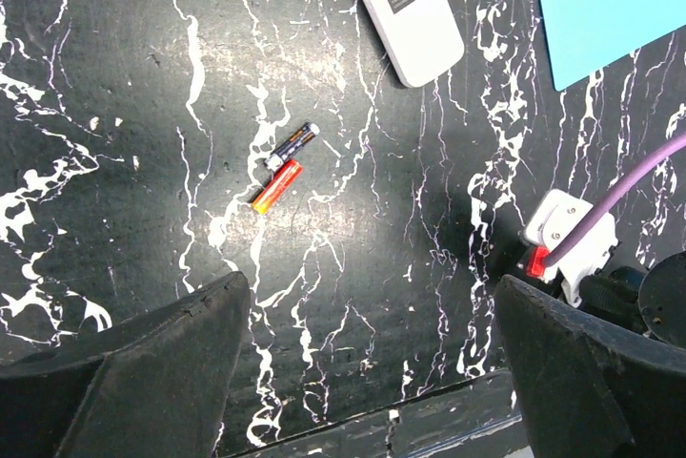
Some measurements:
[request] please estimate depth for the flat blue sheet @ (619, 29)
[reply] 38.6 cm
[request] Quick check: the white rectangular remote @ (414, 38) or the orange-red battery @ (276, 186), which is closer to the claw?
[reply] the orange-red battery
[request] Give the horizontal offset in the image from the fingertips to the dark battery @ (295, 145).
[reply] 5.3 cm to the left
[request] Forward distance along the approach axis, fingertips to the dark battery @ (295, 145)?
[reply] 14.1 cm
